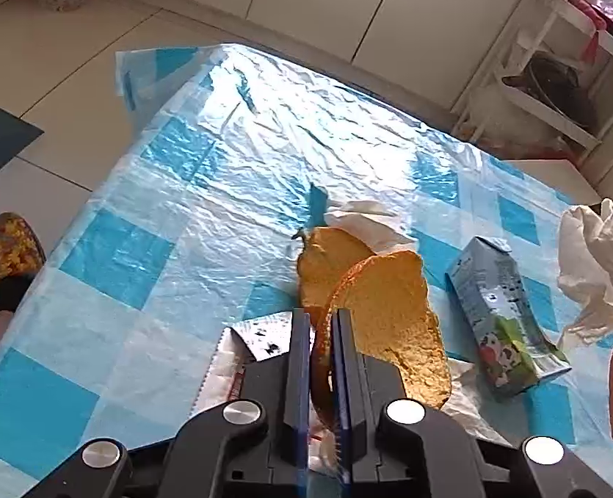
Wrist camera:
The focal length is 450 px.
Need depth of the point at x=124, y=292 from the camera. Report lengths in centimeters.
24.4 centimeters
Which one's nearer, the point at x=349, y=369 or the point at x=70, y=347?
the point at x=349, y=369
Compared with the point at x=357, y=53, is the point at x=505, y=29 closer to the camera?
yes
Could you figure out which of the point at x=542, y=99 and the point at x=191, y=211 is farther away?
the point at x=542, y=99
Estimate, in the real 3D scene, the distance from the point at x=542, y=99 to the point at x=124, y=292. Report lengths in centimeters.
119.6 centimeters
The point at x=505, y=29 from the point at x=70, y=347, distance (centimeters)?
136.1 centimeters
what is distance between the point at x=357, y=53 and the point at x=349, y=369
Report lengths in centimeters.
137.3 centimeters
